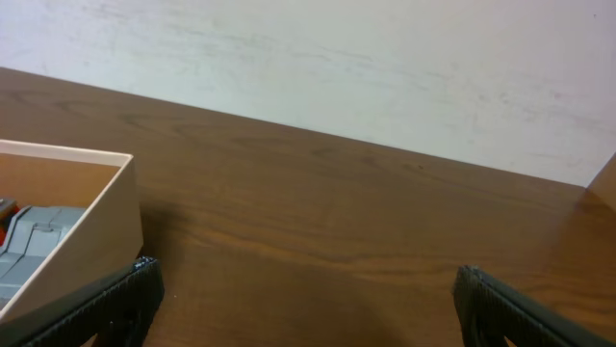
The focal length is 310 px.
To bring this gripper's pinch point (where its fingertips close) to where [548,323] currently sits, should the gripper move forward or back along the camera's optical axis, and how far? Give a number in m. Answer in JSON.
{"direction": "back", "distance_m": 0.031}

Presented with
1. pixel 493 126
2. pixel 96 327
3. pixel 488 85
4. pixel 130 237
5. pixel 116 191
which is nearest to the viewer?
pixel 96 327

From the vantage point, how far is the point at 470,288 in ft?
0.282

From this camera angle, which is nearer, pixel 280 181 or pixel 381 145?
pixel 280 181

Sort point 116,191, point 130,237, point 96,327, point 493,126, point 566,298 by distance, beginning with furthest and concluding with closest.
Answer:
point 493,126 → point 566,298 → point 130,237 → point 116,191 → point 96,327

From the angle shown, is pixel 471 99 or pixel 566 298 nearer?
pixel 566 298

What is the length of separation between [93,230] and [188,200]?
0.172m

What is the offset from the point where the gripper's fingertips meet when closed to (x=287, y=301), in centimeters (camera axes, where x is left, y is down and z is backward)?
(1.6, 8.2, -18.8)

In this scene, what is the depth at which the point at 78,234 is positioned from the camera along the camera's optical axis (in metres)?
0.187

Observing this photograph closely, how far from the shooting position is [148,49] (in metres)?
0.568

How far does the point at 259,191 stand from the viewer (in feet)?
1.370

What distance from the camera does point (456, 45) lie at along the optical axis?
52.2 centimetres

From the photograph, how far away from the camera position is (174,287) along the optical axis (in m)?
0.274

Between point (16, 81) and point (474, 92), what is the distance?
2.735ft

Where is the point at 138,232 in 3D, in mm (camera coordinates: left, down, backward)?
(154, 56, -286)

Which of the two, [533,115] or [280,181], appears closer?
[280,181]

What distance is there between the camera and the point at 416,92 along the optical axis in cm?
56.6

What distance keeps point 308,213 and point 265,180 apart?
0.086 meters

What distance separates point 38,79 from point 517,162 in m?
0.948

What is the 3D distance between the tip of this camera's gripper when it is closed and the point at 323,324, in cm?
20.1

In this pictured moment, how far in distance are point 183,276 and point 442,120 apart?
20.30 inches

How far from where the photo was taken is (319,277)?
0.313 meters

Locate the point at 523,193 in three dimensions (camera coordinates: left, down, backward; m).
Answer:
(-0.390, 0.038, -0.555)

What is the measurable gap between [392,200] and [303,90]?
26.3 cm

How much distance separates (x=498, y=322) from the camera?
0.241 ft

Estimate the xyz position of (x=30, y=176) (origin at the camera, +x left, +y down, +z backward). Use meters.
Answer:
(0.228, 0.004, -0.256)

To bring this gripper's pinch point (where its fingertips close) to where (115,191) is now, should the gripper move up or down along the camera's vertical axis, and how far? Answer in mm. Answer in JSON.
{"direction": "up", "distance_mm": 21}
